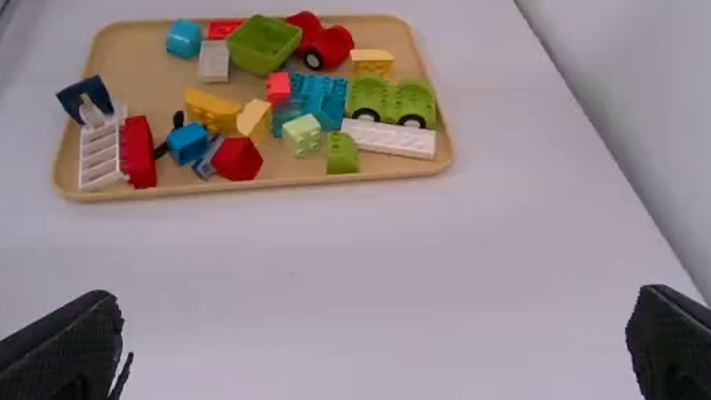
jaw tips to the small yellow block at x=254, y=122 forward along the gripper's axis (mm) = 390
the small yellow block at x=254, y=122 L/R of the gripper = left
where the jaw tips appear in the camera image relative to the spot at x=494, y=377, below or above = above
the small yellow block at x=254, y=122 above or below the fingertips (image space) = above
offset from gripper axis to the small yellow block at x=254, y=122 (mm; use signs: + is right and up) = [-118, -151]
